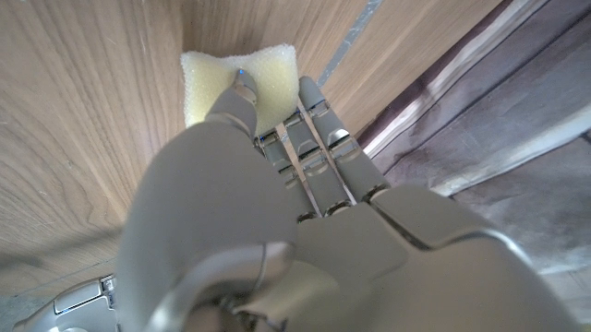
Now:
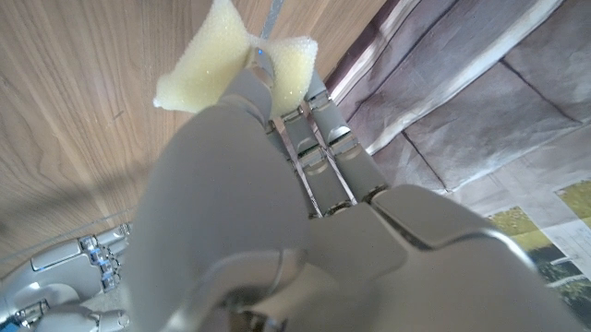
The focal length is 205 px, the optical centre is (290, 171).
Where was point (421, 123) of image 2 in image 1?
[474, 191]
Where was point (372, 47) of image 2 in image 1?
[417, 103]
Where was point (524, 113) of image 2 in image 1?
out of view
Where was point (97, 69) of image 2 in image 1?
[148, 145]
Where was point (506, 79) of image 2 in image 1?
[589, 159]
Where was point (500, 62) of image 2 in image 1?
[582, 137]
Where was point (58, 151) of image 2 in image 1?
[106, 206]
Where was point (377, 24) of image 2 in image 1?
[424, 82]
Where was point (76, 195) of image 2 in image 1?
[116, 235]
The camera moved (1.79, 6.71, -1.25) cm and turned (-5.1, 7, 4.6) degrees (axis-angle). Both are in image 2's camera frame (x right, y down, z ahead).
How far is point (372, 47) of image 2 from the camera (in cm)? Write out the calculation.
Match in image 1: (417, 103)
Lens distortion: small, but non-square pixels can throw off triangulation
Depth ≈ 46.6 cm
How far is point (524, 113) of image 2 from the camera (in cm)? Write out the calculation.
Match in image 1: out of view, so can't triangulate
Depth ≈ 34.3 cm
